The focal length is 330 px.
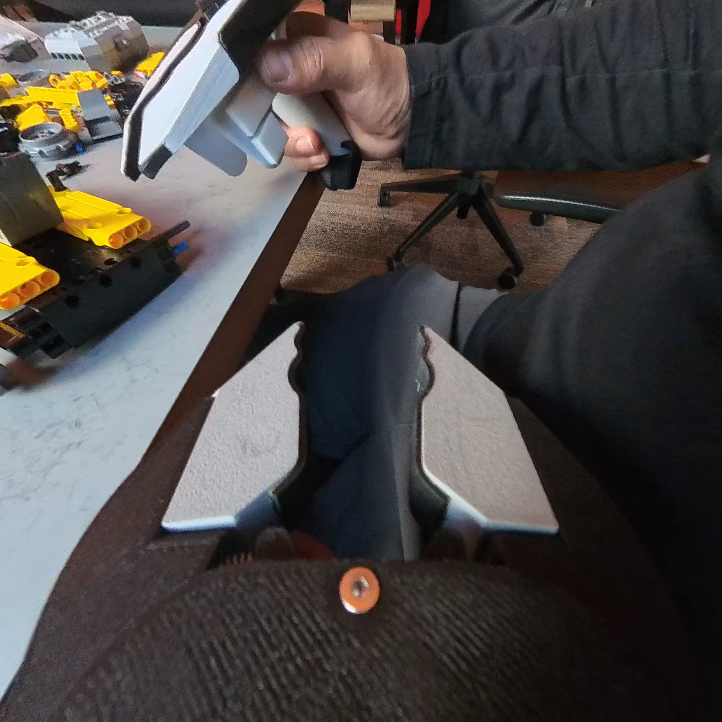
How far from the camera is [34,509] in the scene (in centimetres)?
12.1

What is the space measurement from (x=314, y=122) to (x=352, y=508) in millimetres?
257

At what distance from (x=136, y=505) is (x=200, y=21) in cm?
25.0

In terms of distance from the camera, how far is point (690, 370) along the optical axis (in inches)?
4.47

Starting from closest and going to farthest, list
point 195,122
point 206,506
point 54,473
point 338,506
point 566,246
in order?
point 206,506 → point 54,473 → point 195,122 → point 338,506 → point 566,246

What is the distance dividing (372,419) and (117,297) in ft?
0.57

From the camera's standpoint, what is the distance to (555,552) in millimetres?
58

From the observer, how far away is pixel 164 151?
0.15m

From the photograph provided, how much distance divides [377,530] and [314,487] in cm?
5.7

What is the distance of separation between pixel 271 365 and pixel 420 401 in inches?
1.87

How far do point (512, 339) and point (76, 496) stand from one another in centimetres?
21.5

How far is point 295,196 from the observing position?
23.4 cm

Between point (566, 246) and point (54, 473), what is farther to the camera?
point (566, 246)

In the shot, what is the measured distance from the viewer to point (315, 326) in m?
0.32

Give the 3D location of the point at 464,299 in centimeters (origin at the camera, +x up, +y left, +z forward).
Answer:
(5.4, -9.2, 29.2)

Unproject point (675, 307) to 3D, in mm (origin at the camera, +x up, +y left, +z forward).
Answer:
(20, -119, 124)

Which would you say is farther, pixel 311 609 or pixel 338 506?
pixel 338 506

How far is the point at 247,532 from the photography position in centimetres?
6.4

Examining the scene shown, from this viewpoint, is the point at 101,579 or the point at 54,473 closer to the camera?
the point at 101,579

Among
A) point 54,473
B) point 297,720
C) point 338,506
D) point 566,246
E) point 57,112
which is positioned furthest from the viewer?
point 566,246

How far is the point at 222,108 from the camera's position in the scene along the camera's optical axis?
0.17 meters

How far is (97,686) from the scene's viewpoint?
42mm

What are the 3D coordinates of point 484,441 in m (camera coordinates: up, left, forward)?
(-0.019, -0.030, 0.079)
